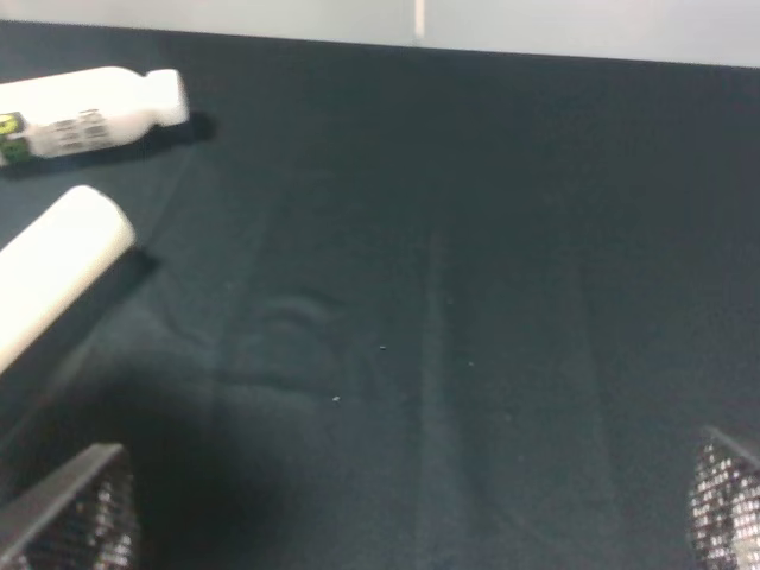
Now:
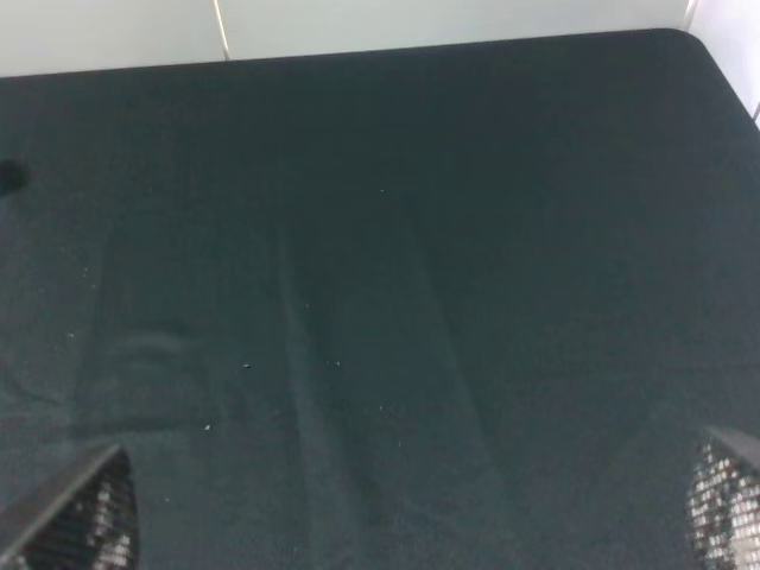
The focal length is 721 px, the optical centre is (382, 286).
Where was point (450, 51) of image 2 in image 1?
[643, 64]
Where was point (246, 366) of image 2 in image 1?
[381, 347]
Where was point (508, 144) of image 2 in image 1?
[691, 170]
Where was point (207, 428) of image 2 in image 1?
[336, 399]
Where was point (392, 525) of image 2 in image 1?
[500, 537]
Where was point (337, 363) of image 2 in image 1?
[471, 363]
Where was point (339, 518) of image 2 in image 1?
[447, 516]
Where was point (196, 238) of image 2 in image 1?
[355, 214]
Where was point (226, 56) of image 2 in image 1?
[415, 41]
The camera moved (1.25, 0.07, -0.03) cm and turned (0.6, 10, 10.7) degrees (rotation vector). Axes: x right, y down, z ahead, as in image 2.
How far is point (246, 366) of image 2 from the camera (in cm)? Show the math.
Same point in image 1: (381, 347)
Lens distortion: small
Without the rotation = (381, 347) rotated by (-0.6, -10, -10.7) degrees = (267, 366)
Shift in x = 267 - 246 = 21 px
Pixels from centre = 267 - 382 = -115 px
Depth = (focal length * move right - pixels from centre * move ahead) / shift = (721 * 1.25 - (-115) * (-0.03)) / 21 = (901.25 - 3.45) / 21 = 897.8 / 21 = 42.8 cm
